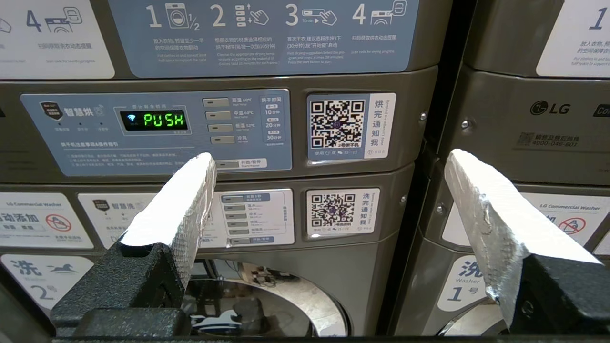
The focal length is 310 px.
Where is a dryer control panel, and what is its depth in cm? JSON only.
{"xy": [157, 129], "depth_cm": 34.9}
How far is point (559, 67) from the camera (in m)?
0.305
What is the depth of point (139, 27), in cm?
28.6
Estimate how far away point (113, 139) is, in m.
0.352
